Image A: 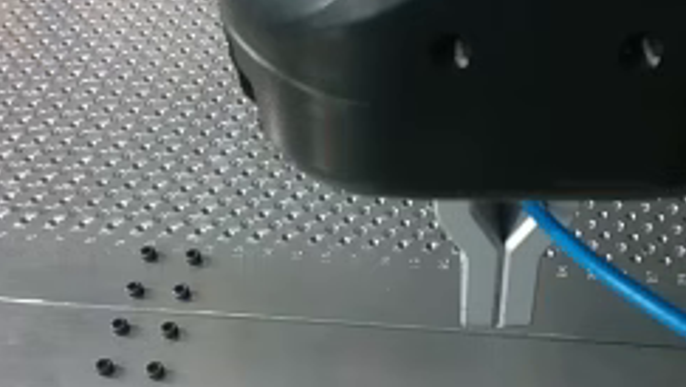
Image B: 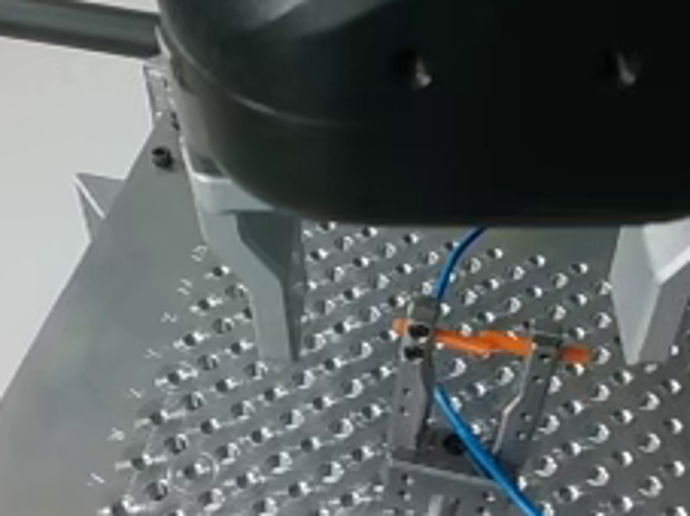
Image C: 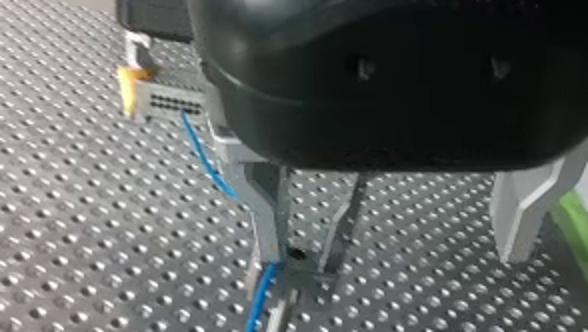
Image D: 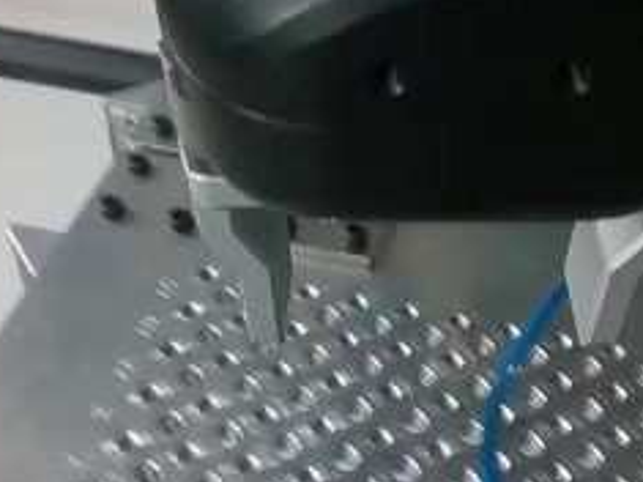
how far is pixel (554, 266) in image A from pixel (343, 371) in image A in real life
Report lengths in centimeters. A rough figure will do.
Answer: 16 cm
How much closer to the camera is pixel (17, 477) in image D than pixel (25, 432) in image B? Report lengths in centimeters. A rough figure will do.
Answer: 10 cm
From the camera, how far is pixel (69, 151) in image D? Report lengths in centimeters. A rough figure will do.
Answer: 148 cm
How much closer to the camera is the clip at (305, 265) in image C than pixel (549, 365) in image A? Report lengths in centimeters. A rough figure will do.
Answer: 30 cm
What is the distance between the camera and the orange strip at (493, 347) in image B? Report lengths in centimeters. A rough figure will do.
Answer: 18 cm
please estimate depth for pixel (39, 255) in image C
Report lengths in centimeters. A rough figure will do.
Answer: 36 cm
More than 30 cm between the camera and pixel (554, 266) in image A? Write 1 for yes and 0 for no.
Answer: 1
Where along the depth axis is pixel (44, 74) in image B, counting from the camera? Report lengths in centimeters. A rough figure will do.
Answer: 165 cm
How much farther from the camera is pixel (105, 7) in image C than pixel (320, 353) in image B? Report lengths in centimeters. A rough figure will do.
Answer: 30 cm
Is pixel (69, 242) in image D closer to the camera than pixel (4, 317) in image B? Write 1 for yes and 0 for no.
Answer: 1
